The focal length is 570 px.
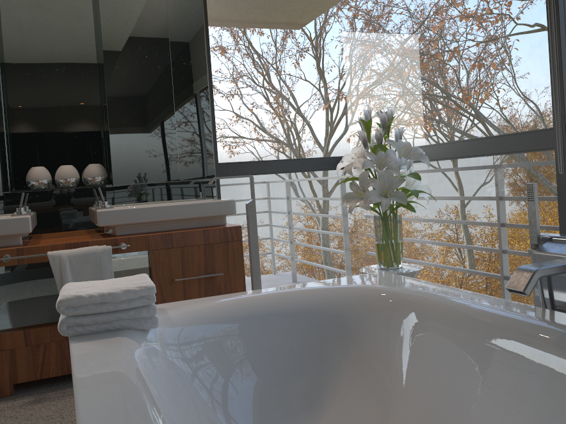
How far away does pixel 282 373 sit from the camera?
2.11 meters

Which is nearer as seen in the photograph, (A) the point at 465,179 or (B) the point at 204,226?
(B) the point at 204,226

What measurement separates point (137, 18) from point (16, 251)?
1.53 m

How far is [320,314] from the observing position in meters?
2.19

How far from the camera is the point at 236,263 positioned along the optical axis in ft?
10.4

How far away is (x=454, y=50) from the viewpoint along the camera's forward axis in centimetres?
1124

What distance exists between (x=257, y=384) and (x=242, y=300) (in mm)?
311

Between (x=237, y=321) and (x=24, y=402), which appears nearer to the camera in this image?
(x=237, y=321)

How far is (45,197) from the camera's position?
3.23m

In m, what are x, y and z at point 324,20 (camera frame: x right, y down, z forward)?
(1.86, -8.49, 24.90)

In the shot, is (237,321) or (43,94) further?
(43,94)

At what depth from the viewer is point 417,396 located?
1.87 metres

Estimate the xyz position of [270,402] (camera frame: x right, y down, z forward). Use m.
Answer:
(-0.04, 0.68, 2.04)

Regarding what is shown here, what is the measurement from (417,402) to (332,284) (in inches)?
23.9

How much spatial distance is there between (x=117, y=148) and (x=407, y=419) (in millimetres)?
2282

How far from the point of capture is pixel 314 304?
2.20 m

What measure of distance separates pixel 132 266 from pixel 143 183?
0.61 meters

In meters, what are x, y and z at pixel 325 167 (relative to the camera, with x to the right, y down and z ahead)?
(0.29, -0.31, 3.89)

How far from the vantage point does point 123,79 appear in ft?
11.0

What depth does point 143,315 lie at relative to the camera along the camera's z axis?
1.84 m

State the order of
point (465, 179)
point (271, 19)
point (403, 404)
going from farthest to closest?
point (271, 19)
point (465, 179)
point (403, 404)

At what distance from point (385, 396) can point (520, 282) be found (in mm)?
703

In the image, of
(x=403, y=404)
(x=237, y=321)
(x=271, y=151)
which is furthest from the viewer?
(x=271, y=151)
